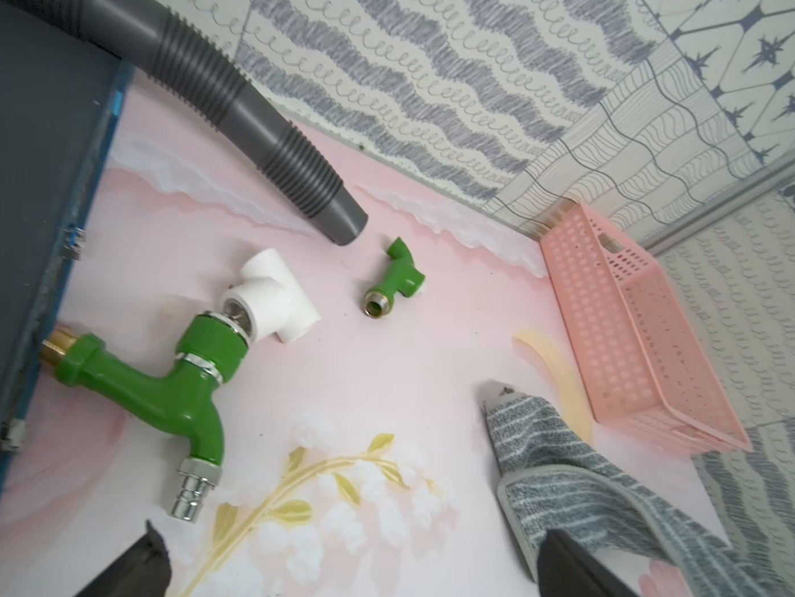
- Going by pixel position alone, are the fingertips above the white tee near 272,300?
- no
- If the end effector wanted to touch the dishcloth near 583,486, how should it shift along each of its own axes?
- right by 20.5 cm, down by 18.0 cm, forward by 18.6 cm
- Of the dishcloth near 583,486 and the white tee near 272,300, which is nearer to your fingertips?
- the white tee
